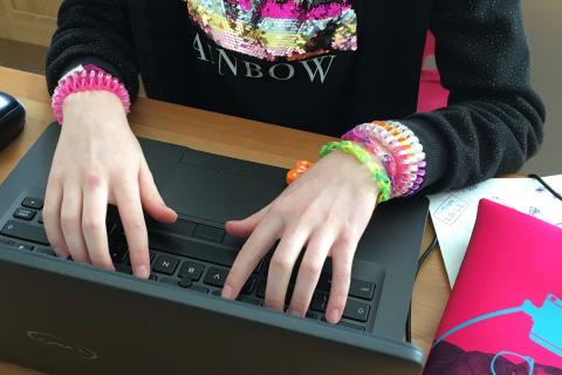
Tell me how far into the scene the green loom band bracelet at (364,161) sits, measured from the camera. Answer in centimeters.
Approx. 72.9 centimeters
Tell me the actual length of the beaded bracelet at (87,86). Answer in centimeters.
Approx. 6.1 centimeters
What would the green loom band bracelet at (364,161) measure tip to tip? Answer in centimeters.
Approx. 6.2 centimeters
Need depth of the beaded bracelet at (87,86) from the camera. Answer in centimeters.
Approx. 81.1 centimeters
